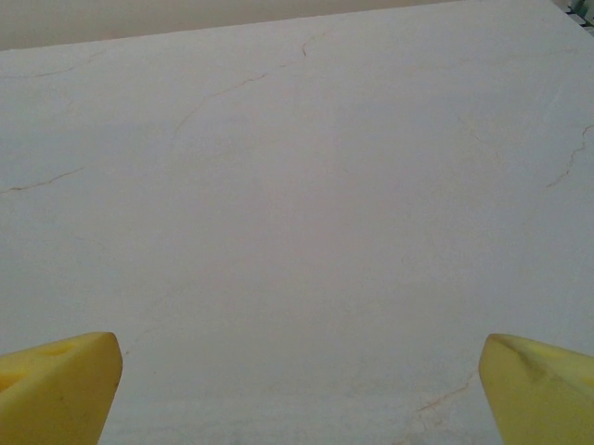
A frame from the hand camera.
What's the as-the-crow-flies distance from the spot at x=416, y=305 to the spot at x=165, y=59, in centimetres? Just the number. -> 32.2
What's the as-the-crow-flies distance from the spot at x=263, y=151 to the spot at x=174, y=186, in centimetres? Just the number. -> 6.3
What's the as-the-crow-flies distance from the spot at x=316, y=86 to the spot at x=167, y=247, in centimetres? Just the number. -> 17.6
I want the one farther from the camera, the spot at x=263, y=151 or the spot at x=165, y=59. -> spot at x=165, y=59
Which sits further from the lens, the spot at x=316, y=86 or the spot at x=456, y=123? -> spot at x=316, y=86
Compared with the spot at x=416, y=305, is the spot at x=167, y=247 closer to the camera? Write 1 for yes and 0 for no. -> 0
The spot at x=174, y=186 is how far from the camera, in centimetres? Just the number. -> 23.4
